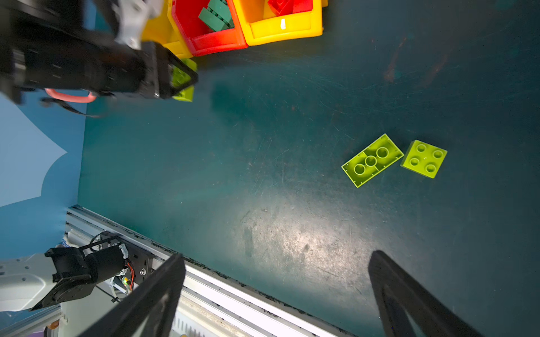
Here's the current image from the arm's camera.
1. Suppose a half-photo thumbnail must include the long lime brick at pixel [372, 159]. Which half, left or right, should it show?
Right.
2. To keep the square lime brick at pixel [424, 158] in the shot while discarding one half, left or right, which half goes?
Left.
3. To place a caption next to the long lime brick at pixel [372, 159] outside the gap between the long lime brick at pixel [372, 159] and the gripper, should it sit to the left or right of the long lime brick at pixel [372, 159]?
Right.
